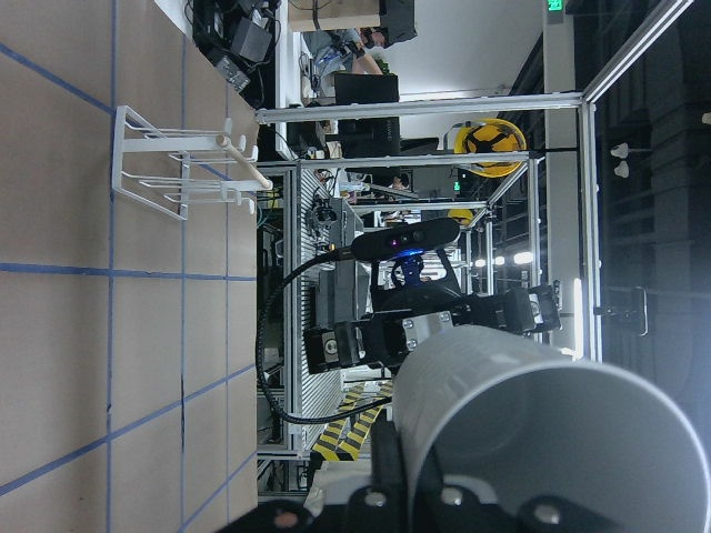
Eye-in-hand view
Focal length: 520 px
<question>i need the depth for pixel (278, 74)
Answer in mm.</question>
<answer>1889 millimetres.</answer>
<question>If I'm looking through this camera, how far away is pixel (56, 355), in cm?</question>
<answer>64 centimetres.</answer>
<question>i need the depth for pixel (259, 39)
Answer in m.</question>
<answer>1.34 metres.</answer>
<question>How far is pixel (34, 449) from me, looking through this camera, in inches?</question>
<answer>24 inches.</answer>
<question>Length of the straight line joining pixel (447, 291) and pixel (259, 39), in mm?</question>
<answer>1199 millimetres.</answer>
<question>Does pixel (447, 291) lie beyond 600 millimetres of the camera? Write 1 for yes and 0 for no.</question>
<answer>0</answer>
